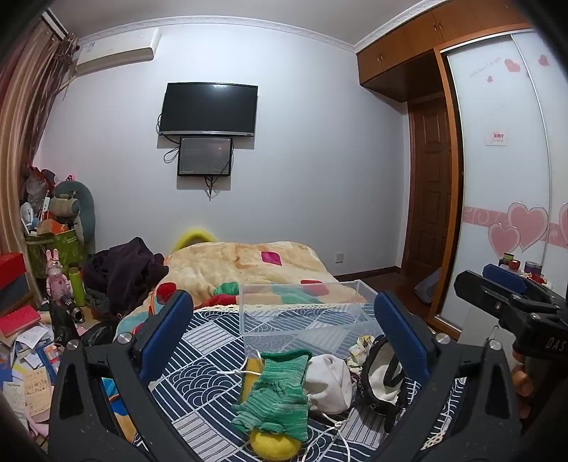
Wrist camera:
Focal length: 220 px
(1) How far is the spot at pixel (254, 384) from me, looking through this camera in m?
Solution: 0.18 m
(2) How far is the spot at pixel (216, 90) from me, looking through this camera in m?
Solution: 1.33 m
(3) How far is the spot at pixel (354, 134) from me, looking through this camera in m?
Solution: 1.85 m
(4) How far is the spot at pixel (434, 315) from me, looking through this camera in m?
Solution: 1.16 m
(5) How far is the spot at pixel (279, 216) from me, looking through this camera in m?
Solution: 1.75 m
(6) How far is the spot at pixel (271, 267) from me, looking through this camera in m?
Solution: 0.83 m
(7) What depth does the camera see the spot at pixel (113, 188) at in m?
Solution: 1.26 m
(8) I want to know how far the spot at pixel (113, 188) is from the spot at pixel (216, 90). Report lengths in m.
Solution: 1.07 m
